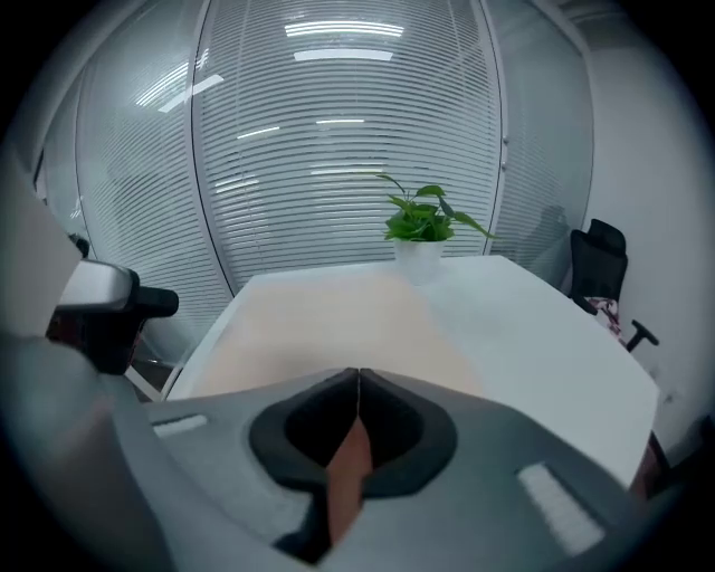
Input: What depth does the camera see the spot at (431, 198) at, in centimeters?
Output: 52.8 cm.
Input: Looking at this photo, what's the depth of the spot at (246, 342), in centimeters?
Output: 23.6 cm.
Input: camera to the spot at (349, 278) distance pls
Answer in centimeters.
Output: 40.0 cm.
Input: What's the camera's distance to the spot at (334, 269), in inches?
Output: 17.6 in.
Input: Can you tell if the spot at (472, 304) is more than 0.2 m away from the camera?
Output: Yes.
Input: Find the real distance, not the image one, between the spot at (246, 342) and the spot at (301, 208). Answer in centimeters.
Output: 44.6 cm.
